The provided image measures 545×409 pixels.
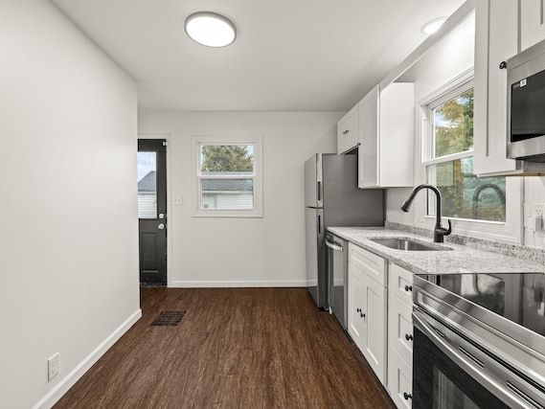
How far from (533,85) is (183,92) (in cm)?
305

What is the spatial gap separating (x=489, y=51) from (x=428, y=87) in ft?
3.84

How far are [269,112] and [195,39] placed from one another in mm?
2038

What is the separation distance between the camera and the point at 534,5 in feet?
3.80

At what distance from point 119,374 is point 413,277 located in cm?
206

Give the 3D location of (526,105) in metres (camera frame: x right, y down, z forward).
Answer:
(0.97, -0.38, 1.16)

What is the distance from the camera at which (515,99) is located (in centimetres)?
120

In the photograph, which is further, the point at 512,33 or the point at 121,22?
the point at 121,22

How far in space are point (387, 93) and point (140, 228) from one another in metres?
3.47

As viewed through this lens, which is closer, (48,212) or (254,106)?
(48,212)

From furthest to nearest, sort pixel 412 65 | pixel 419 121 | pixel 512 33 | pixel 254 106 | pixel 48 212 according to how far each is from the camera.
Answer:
pixel 254 106 > pixel 419 121 > pixel 412 65 > pixel 48 212 > pixel 512 33

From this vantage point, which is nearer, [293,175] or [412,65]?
[412,65]

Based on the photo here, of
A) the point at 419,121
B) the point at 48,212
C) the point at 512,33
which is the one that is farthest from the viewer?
the point at 419,121

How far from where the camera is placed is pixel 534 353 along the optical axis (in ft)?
2.41

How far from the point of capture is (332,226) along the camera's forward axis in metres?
3.16

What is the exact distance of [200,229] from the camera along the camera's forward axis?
4039mm

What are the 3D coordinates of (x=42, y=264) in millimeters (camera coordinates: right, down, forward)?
(-1336, 351, 1622)

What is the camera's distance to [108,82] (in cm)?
238

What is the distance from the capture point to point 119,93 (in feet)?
8.42

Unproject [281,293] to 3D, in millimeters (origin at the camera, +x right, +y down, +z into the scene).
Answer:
(106, 1172, 3821)

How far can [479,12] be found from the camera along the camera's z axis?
142 cm

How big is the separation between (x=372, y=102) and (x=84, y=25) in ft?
7.77

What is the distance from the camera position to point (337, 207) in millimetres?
3159
